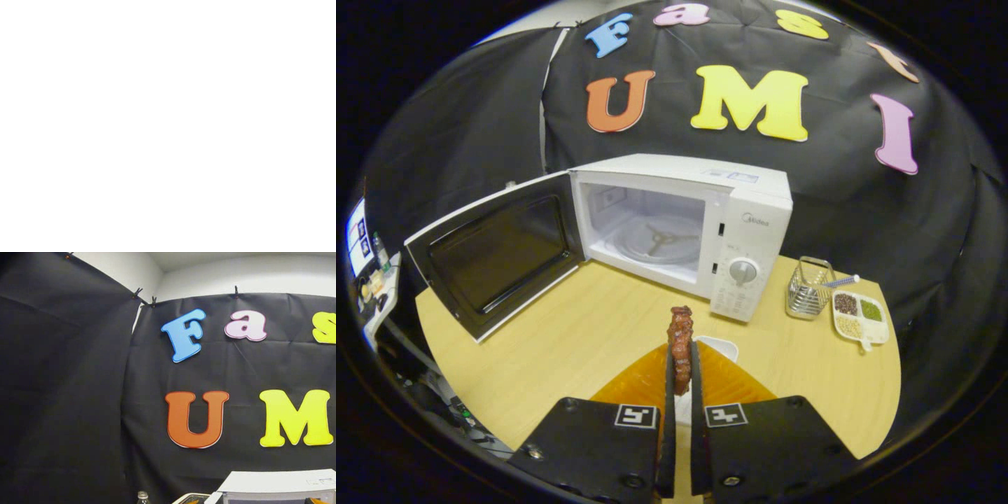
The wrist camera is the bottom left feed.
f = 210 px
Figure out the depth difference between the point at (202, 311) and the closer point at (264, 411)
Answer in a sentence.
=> The depth of the point at (202, 311) exceeds that of the point at (264, 411) by 13.0 in.
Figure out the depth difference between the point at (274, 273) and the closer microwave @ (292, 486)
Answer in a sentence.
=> The depth of the point at (274, 273) exceeds that of the microwave @ (292, 486) by 27.9 in.
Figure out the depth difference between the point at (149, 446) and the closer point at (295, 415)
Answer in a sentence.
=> The depth of the point at (149, 446) exceeds that of the point at (295, 415) by 7.8 in.
